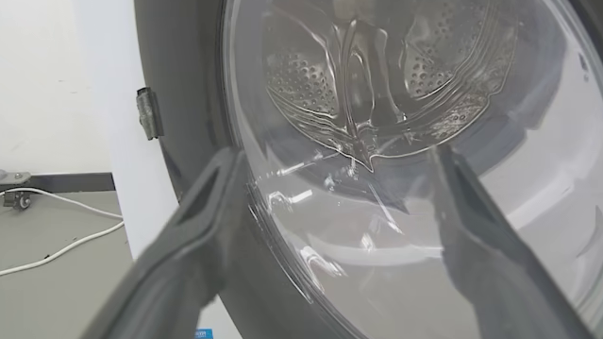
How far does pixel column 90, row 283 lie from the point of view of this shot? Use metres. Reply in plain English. The depth of pixel column 90, row 283 is 0.917 m.
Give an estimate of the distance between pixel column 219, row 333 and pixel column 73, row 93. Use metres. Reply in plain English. The actual distance between pixel column 219, row 333 and pixel column 73, row 93 is close to 0.724 m.
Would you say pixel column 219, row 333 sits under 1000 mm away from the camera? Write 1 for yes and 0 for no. 1
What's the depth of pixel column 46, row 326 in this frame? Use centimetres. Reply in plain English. Along the camera's viewing axis, pixel column 46, row 326 is 83.0 cm out.
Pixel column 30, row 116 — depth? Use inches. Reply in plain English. In this image, the depth of pixel column 30, row 116 is roughly 43.4 in.
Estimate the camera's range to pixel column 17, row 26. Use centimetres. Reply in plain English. Looking through the camera, pixel column 17, row 26 is about 100.1 cm away.
